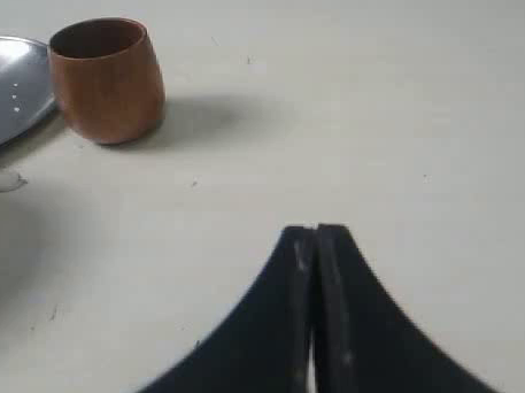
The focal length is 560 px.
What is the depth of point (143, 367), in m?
0.28
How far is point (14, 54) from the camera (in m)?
0.51
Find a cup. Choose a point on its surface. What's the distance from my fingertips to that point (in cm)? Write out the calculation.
Where the fingertips would meet: pixel (317, 265), depth ≈ 12.0 cm
Cup: pixel (106, 74), depth ≈ 37.9 cm
Ahead = object depth - fingertip depth = 37.9 - 12.0 = 25.9 cm
Right of the fingertips ≈ -14.2 cm
Down from the fingertips ≈ -5.9 cm
Straight-line distance = √(ahead² + right² + down²) = √(25.9² + (-14.2)² + (-5.9)²) = 30.1 cm
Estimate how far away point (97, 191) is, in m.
0.38
